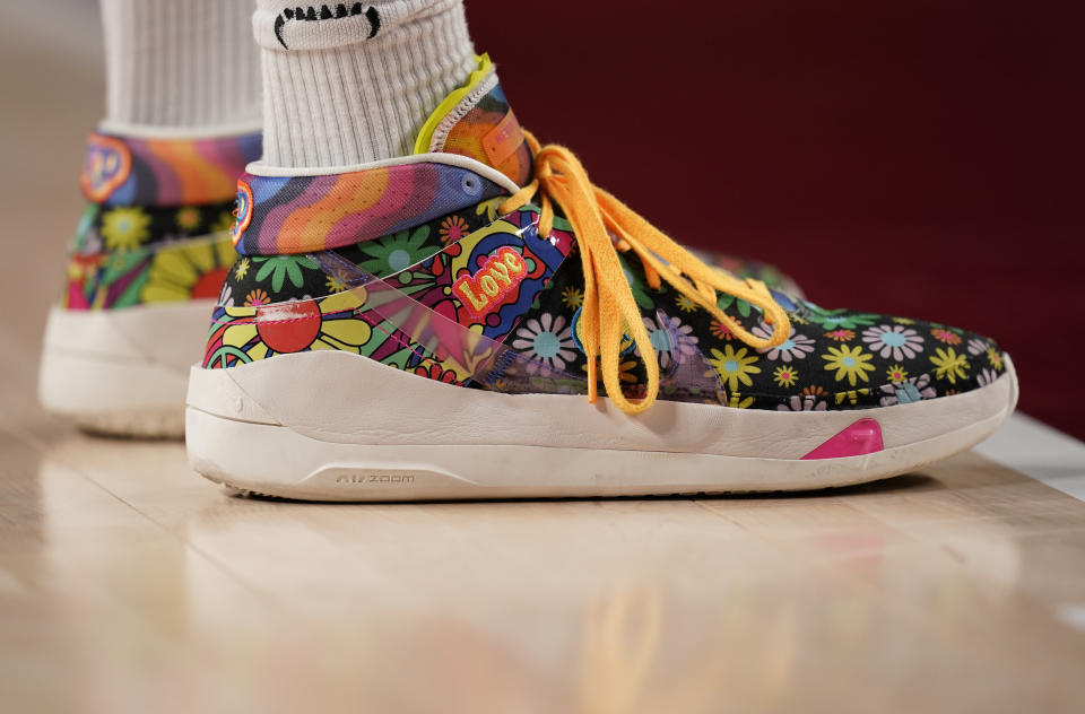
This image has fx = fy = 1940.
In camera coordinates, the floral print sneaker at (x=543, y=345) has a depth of 74.8 centimeters.
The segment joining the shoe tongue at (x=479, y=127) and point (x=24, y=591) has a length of 24.5 centimeters.
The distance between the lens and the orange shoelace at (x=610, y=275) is 74.9 centimeters.
